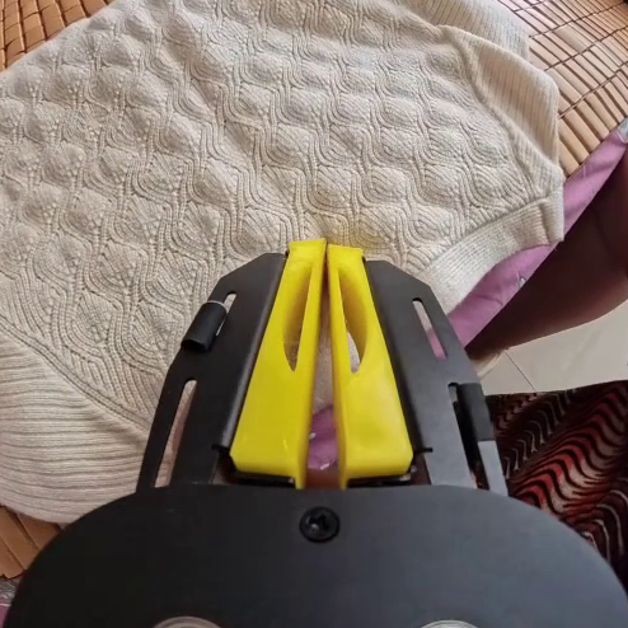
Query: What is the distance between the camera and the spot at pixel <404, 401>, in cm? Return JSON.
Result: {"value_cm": 7.6}
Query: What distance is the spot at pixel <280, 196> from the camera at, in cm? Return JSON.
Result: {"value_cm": 17.7}
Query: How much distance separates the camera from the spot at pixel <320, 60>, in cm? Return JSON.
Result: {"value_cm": 18.8}
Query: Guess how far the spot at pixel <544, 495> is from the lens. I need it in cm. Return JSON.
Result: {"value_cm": 25.5}
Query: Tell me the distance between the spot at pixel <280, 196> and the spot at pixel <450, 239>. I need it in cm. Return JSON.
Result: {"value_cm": 9.5}
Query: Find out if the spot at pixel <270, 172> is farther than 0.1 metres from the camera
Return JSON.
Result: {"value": true}
